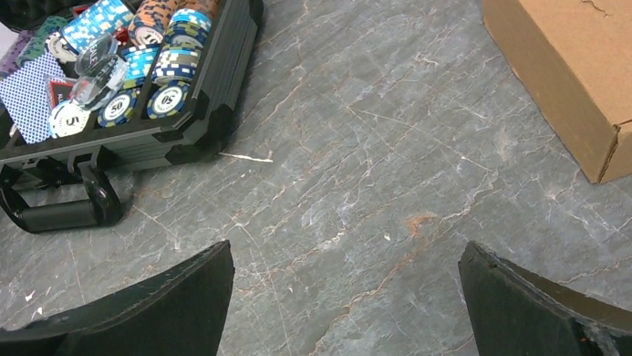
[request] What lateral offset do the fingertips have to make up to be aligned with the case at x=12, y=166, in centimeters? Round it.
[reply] left: 31
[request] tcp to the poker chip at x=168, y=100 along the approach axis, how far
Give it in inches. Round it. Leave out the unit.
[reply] 7
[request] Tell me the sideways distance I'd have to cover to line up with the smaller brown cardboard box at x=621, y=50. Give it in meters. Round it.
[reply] right: 0.14
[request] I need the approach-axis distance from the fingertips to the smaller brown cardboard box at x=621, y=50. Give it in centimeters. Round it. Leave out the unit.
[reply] 11
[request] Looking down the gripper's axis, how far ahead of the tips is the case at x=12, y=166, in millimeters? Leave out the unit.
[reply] 171
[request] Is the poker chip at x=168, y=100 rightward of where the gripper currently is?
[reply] nope
